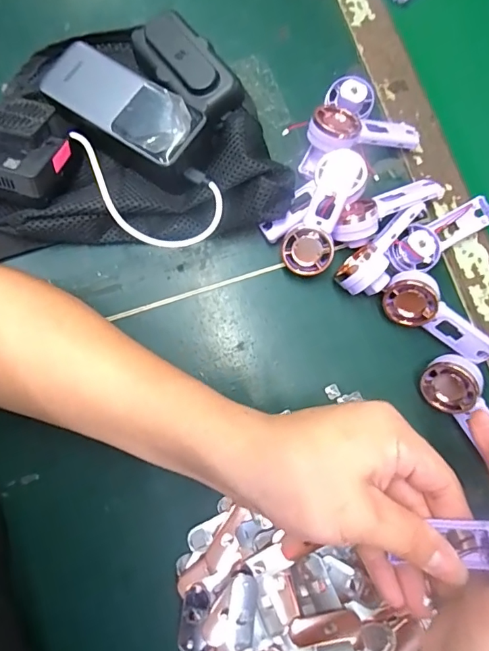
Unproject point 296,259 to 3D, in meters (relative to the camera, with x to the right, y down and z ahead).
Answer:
(0.041, -0.053, 0.364)

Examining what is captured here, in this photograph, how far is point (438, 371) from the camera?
1.163 ft

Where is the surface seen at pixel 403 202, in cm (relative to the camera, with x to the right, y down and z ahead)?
(12.6, -9.8, 36.7)

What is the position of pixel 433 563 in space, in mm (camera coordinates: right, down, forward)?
(102, 128, 262)

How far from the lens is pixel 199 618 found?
13.43 inches

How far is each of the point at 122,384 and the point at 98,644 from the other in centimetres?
20.4

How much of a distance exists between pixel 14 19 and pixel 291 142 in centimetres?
27.3

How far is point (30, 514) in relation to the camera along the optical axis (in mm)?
353

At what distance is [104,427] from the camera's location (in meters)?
0.286

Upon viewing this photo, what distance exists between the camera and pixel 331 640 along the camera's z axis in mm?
341

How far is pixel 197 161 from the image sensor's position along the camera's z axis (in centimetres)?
37.9

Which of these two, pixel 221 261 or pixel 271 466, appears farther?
pixel 221 261

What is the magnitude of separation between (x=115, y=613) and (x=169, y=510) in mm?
78

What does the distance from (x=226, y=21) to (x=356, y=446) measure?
386 millimetres

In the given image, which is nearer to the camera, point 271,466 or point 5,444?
point 271,466

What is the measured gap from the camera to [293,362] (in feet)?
1.246

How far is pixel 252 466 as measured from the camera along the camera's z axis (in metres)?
0.251

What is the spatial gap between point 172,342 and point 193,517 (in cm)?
13.3

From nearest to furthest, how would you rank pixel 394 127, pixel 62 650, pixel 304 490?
pixel 304 490 < pixel 62 650 < pixel 394 127

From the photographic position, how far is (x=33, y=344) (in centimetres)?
27.5

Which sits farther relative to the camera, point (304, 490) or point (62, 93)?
point (62, 93)

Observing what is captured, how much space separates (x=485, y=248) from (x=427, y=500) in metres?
0.224

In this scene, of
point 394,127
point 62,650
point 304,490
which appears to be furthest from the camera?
point 394,127
